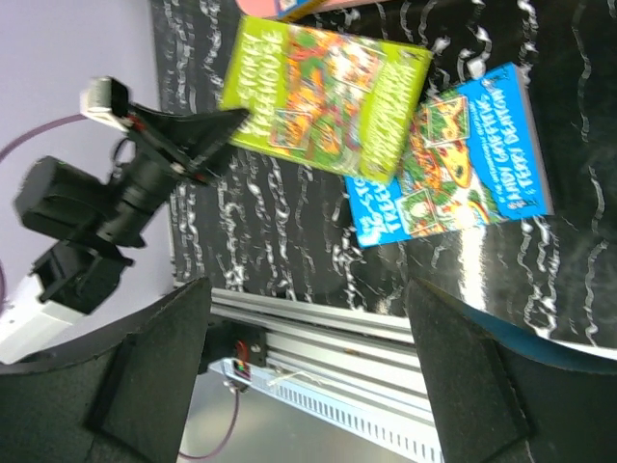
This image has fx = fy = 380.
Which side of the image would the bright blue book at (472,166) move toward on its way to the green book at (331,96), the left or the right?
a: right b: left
b
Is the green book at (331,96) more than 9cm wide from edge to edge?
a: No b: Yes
b
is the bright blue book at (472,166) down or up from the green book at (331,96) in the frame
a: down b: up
a
